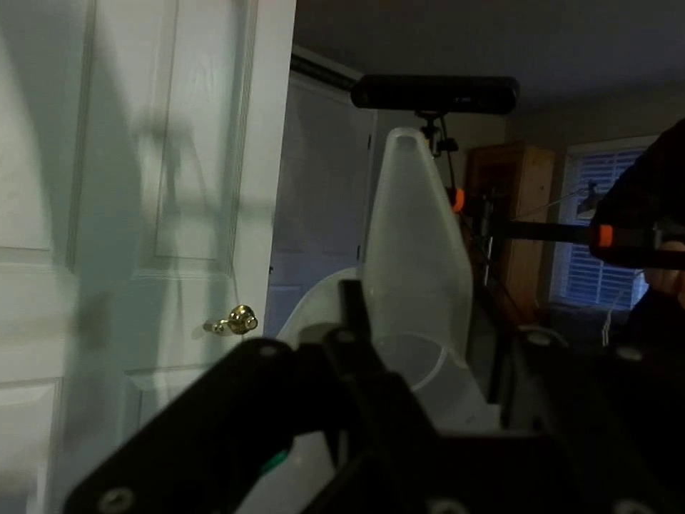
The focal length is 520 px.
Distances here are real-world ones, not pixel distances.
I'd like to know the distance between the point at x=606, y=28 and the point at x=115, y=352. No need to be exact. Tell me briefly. Looks like 2728 mm.
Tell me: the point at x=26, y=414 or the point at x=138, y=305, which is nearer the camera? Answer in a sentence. It's the point at x=26, y=414.
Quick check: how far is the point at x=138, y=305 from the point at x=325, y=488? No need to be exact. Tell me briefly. Approximately 1039 mm.
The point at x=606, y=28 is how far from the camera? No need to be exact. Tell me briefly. Approximately 2654 mm.
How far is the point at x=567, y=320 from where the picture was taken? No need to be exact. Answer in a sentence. That's 3637 mm.
